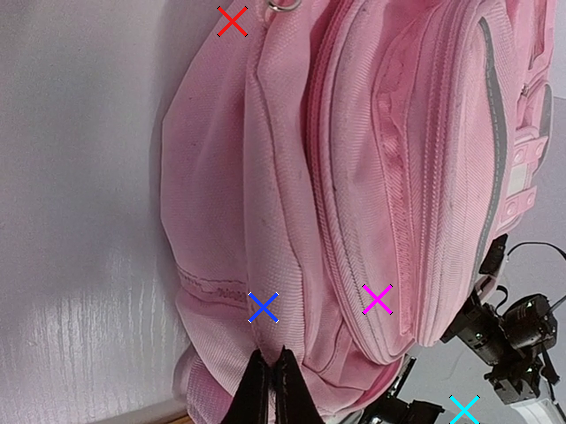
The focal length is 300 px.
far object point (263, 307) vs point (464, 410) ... point (464, 410)
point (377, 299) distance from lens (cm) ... 12.0
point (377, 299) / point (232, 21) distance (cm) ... 12.0
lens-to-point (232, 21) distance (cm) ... 8.4
